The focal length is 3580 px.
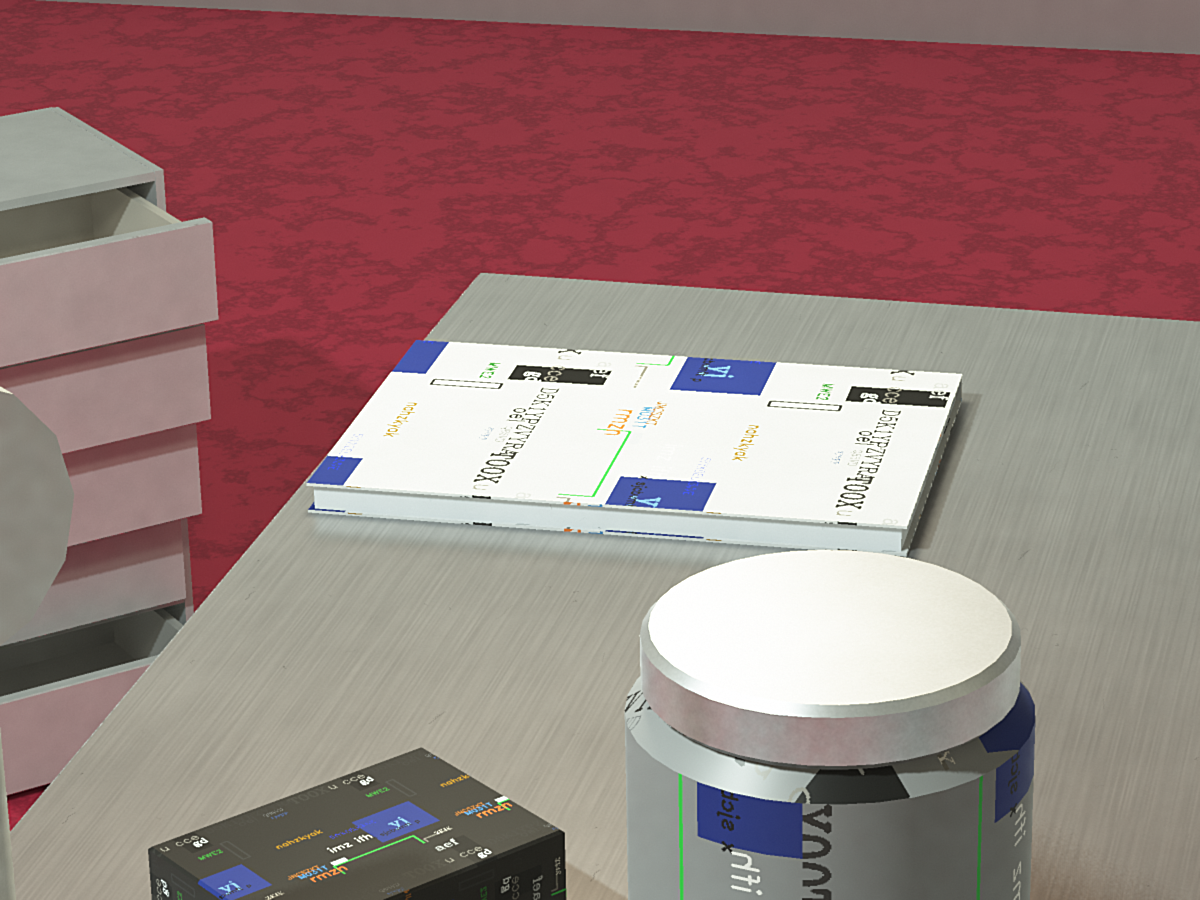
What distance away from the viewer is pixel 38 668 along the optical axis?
2.984 m

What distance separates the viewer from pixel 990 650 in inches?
29.58

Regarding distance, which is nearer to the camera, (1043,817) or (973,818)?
(973,818)

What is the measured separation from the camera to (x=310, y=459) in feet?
11.222

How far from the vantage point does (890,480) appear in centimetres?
119.0

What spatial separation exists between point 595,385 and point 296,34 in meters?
3.589

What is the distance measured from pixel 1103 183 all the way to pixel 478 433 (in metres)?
2.995

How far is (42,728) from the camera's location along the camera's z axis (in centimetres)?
277.6

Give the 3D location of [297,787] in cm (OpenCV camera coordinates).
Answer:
(-8.6, 9.6, 101.9)

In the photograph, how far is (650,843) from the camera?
30.01 inches

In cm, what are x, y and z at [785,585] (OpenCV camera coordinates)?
(4.1, 3.0, 78.4)

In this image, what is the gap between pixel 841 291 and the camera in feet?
12.555

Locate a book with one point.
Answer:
(646,447)

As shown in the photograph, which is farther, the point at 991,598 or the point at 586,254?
the point at 586,254

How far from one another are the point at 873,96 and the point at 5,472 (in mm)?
3798

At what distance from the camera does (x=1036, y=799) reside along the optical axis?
1003mm

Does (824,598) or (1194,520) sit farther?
(1194,520)

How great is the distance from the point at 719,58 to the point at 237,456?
1.421 metres
